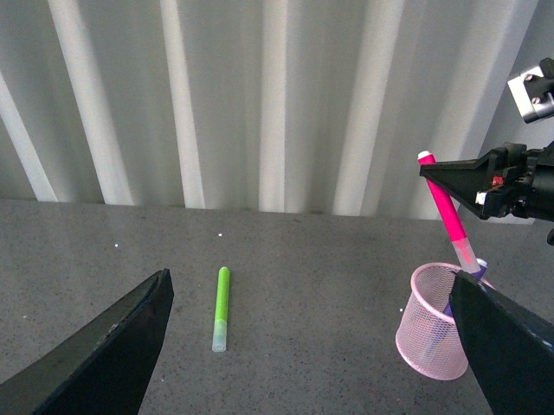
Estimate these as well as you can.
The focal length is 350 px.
the green marker near (222, 302) vs the pink pen near (451, 220) gripper proximity ... pink pen
